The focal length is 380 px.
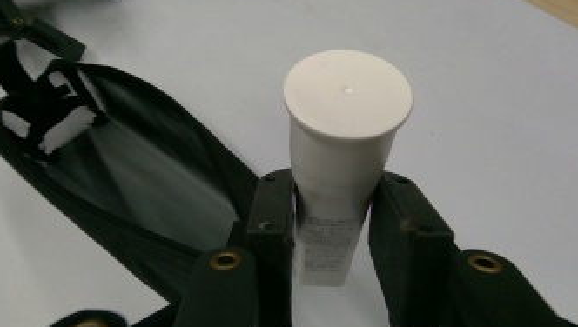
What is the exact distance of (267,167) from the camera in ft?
0.875

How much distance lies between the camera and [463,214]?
0.778ft

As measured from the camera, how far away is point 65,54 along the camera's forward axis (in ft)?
1.052

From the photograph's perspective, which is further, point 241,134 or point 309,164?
point 241,134

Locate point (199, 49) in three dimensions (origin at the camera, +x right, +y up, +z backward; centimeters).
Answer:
(-7.9, 10.1, -33.7)

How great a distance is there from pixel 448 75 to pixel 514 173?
0.309ft

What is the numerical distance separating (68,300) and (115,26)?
10.01 inches

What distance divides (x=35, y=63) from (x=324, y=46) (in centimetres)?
26.0

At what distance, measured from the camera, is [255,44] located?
33.6cm

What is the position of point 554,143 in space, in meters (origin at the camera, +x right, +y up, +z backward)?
(0.185, 0.014, -0.259)

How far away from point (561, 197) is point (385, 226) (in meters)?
0.216

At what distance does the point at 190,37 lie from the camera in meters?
0.347

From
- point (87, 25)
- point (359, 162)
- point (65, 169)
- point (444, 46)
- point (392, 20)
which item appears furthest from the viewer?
point (87, 25)

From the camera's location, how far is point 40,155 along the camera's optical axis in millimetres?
277

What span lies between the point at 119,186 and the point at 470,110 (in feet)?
0.858

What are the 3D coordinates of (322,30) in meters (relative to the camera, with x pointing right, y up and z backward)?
(0.030, 0.118, -0.338)

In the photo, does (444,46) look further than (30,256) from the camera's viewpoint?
Yes

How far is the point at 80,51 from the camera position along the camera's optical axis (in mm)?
329

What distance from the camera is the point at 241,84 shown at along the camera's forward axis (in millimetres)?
312

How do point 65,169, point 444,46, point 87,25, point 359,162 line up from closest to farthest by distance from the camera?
point 359,162 → point 65,169 → point 444,46 → point 87,25

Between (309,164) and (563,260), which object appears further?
(563,260)

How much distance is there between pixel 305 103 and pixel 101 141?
0.262 meters

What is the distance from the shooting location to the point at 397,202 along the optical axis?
0.268ft
